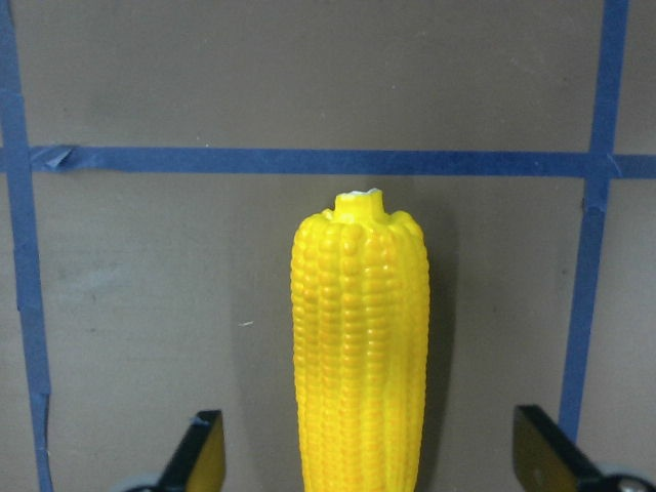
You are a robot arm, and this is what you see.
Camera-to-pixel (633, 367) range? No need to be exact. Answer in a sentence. Pixel (633, 367) lies at roughly 214 millimeters from the camera.
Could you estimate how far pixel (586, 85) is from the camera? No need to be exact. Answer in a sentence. Seen from the camera, pixel (586, 85) lies at a depth of 189 millimeters.
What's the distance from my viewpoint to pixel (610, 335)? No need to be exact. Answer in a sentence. Pixel (610, 335) has a depth from the camera of 210 millimeters.
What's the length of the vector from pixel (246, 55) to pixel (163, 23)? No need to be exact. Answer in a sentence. As the crow flies, pixel (246, 55) to pixel (163, 23) is 33 millimeters.
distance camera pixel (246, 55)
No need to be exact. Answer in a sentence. Pixel (246, 55) is at a depth of 184 millimeters.
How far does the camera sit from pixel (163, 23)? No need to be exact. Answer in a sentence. The camera is separated from pixel (163, 23) by 181 millimeters.
